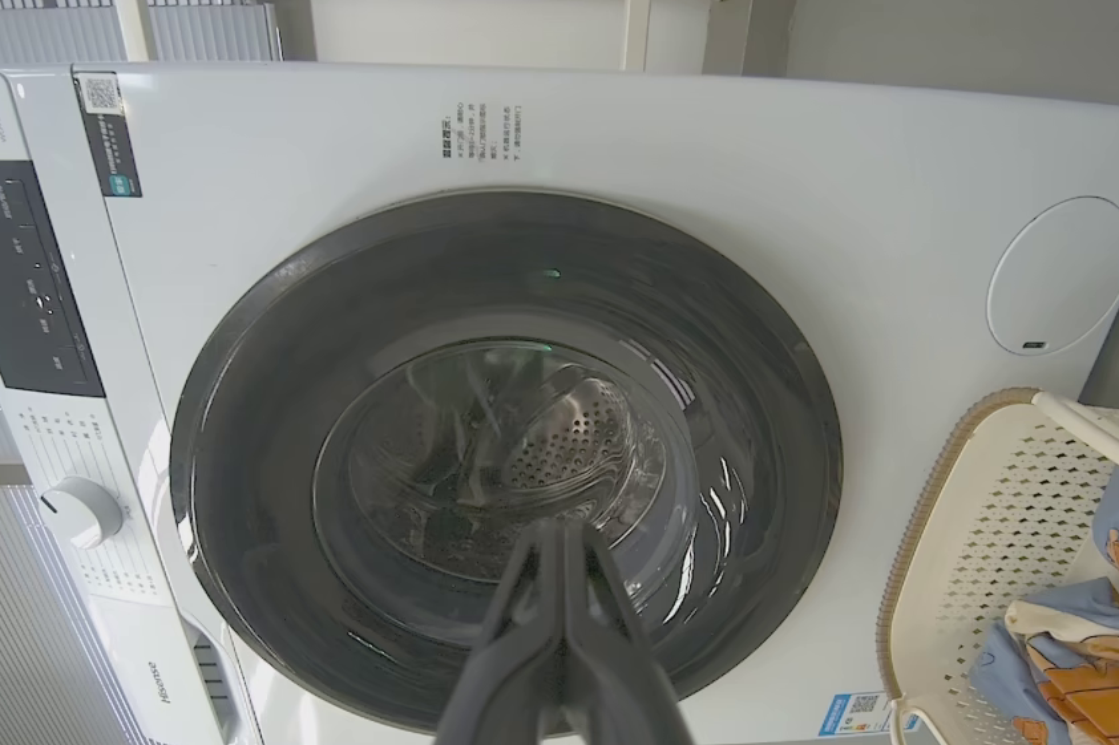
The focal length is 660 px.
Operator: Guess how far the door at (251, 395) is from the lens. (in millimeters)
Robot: 410 mm
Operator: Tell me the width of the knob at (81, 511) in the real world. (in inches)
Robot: 2 in
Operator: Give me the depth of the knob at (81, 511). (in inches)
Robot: 19 in
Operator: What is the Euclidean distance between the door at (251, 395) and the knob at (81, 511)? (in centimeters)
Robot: 18 cm
